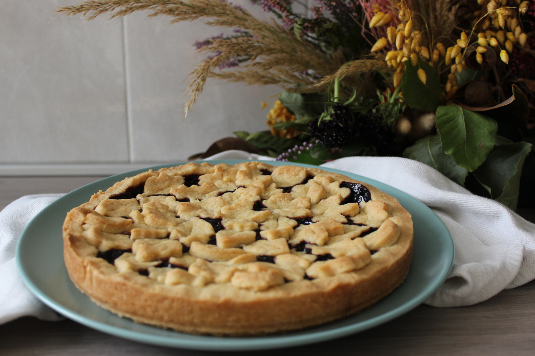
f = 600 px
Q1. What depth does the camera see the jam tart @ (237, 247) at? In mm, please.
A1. 438 millimeters

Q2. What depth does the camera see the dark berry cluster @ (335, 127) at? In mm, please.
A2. 612 millimeters

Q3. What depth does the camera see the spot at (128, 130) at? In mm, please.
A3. 884 millimeters

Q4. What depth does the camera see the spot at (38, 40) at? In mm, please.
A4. 814 millimeters

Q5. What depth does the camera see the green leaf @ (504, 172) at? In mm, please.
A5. 555 millimeters

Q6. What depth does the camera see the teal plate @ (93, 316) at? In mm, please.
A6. 386 millimeters

